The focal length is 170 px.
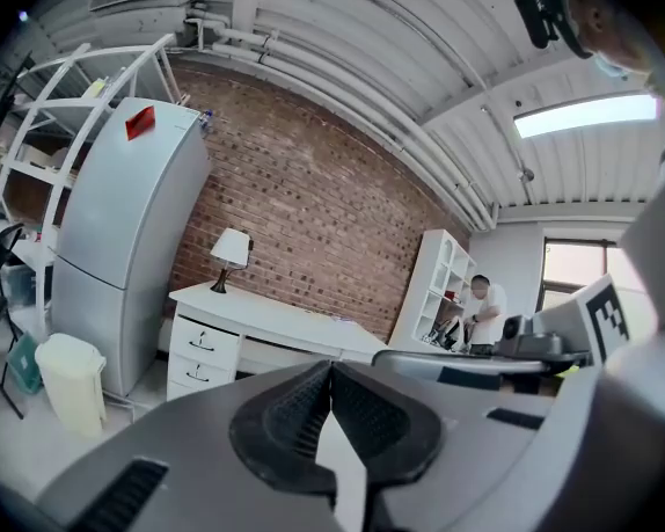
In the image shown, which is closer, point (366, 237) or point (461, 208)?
point (366, 237)

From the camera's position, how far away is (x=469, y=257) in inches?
80.35

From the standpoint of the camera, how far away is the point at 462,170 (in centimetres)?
195.7

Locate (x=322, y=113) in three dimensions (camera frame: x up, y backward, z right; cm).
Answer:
(152.1, -143.9, -9.1)

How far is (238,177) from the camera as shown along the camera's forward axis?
119.7 cm

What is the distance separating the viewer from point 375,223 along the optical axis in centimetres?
173.4

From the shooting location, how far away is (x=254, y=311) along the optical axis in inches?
34.16

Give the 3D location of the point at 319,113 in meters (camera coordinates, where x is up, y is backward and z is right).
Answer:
(1.508, -1.424, -0.124)

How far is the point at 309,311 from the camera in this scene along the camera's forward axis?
1.379m

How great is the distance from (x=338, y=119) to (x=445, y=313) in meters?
2.560

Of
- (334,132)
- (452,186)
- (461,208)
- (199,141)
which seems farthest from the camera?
(461,208)

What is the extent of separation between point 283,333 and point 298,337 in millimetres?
73

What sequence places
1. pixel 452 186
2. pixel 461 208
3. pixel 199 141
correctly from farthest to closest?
1. pixel 461 208
2. pixel 452 186
3. pixel 199 141

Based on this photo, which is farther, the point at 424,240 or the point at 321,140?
the point at 424,240

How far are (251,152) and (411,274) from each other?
2047 mm

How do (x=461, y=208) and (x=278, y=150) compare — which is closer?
(x=278, y=150)

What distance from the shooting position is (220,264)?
1183mm

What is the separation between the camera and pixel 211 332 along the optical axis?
654 mm

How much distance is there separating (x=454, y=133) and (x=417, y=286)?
5.994 feet

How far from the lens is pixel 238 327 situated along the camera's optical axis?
72.3 centimetres

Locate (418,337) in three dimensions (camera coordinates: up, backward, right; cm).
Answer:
(-75.3, -166.2, 91.6)

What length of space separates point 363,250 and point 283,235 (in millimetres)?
766

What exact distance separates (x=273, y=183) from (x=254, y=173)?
0.588 ft
